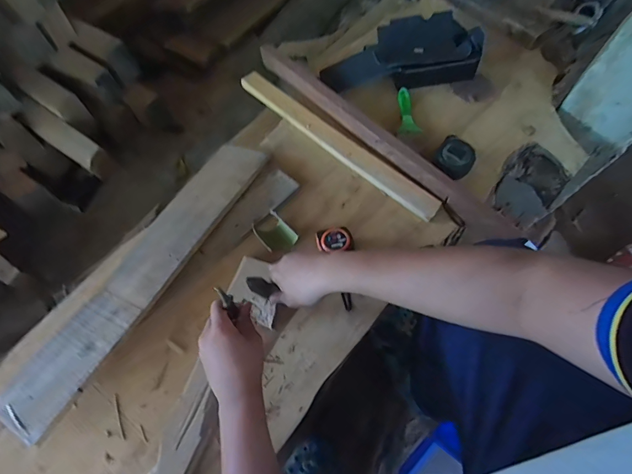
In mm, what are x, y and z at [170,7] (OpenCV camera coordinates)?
(-546, -860, 1401)

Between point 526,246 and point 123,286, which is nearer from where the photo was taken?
point 526,246

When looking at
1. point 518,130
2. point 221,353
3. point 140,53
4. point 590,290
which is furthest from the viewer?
point 140,53

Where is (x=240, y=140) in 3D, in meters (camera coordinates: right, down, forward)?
(-0.177, -0.227, 0.875)

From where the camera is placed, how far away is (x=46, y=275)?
3.558ft

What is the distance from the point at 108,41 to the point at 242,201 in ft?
2.348

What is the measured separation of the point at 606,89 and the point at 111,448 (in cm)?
105.1

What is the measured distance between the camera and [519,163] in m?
0.770

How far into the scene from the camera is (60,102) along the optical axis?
959mm

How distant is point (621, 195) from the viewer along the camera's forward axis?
1.270m

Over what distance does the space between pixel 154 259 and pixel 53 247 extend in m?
0.655

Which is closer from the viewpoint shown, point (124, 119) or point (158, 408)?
point (158, 408)

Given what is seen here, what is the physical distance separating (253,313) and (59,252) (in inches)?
32.30

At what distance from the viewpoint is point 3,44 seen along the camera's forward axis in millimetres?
917

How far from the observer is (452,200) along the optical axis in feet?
2.210

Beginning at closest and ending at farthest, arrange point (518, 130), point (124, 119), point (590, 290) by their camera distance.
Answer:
1. point (590, 290)
2. point (518, 130)
3. point (124, 119)

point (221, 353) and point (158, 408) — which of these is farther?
point (158, 408)

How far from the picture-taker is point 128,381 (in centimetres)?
59.2

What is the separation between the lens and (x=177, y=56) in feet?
4.840

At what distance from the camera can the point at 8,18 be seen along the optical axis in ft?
2.936

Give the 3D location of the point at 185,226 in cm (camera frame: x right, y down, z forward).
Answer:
(-23.8, -1.9, 68.0)

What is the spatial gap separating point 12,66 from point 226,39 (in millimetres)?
777

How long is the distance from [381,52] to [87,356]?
83.3cm
